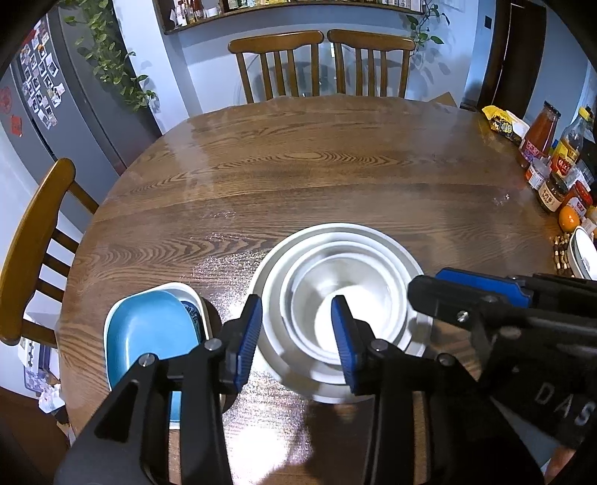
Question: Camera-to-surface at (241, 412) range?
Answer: 164 mm.

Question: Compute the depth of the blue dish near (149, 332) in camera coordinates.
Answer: 195 mm.

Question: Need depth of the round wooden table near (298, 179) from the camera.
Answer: 313 mm.

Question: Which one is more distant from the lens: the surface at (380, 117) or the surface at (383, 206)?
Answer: The surface at (380, 117).

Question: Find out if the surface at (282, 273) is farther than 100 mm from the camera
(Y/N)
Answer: Y.

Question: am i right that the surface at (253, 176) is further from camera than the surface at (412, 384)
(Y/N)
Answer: Y.

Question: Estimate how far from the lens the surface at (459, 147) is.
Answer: 345 mm.

